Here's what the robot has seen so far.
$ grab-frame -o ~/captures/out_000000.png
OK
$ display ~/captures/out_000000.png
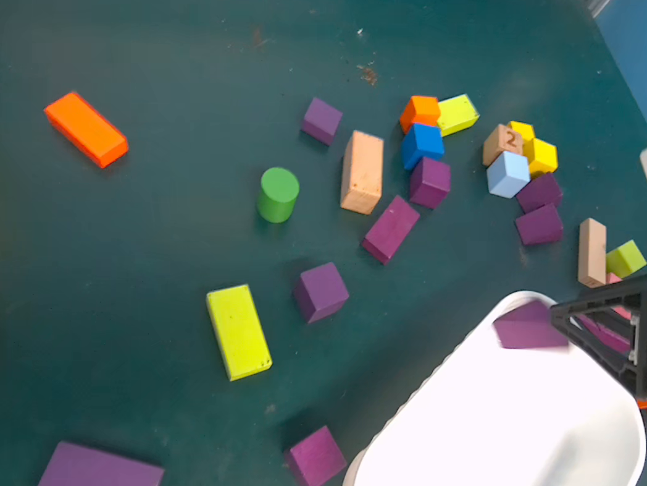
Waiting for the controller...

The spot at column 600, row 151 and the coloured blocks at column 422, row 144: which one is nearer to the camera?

coloured blocks at column 422, row 144

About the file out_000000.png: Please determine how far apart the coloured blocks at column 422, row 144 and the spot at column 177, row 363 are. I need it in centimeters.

27.6

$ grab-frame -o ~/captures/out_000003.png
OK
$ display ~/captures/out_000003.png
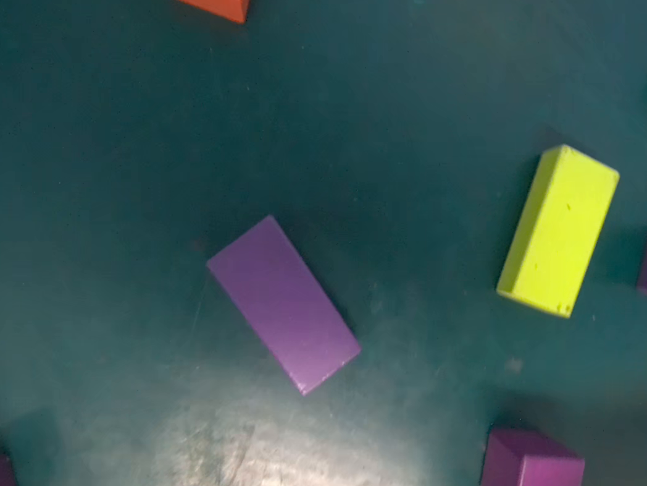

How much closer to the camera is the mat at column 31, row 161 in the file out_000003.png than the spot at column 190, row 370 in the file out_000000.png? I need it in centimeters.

12.4

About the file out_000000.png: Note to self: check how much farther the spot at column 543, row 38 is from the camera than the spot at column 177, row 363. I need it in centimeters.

30.6

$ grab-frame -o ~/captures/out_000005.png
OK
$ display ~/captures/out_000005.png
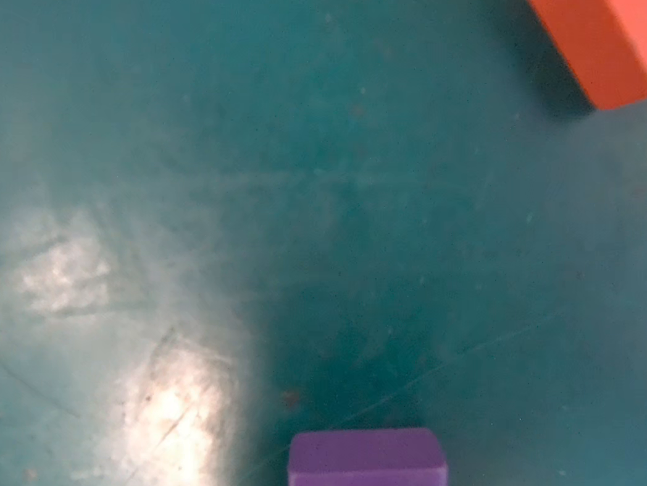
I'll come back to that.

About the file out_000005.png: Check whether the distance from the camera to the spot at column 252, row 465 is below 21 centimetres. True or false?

True.

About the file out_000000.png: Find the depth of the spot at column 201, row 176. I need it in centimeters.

35.4

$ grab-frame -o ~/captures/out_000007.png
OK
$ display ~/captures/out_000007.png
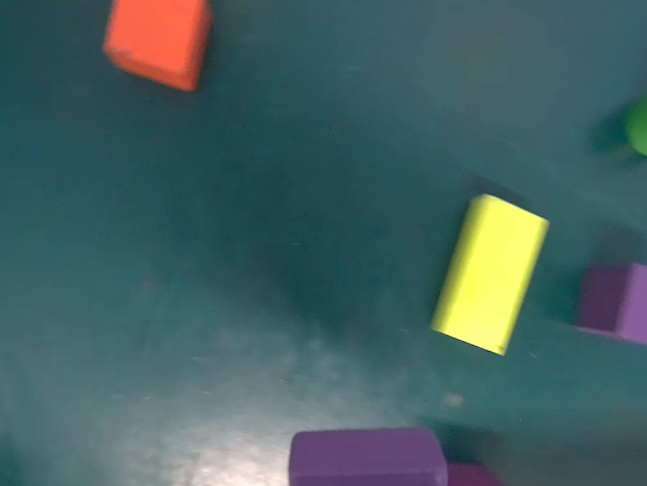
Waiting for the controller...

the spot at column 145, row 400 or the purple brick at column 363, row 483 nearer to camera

purple brick at column 363, row 483

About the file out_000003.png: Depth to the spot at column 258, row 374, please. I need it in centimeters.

17.0

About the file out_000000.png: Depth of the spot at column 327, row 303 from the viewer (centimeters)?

30.5

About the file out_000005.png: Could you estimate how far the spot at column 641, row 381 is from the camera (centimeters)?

8.2

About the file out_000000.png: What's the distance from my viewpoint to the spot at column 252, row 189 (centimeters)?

36.3

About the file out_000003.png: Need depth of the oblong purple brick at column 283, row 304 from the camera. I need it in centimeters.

15.8

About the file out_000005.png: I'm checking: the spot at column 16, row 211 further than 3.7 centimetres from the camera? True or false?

True.

